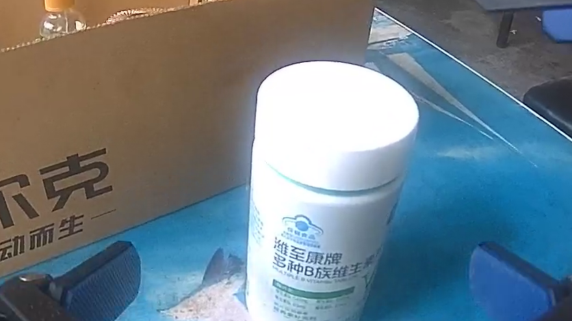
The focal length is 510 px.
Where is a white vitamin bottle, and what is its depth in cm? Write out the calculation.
Pixel: (328, 208)
Edge pixels: (248, 199), (393, 212)
Span in the image = sqrt((393 - 248)**2 + (212 - 199)**2) = 146 px
Real span ~ 4.8 cm
Distance from the camera = focal length * real span / span in the image = 510 * 4.8 / 146 = 16.8 cm
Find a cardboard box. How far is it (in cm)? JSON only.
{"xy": [27, 154], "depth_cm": 18.2}
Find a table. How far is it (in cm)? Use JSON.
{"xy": [540, 181], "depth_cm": 31.7}
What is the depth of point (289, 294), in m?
0.180
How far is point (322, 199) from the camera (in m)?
0.152
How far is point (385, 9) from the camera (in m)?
1.892
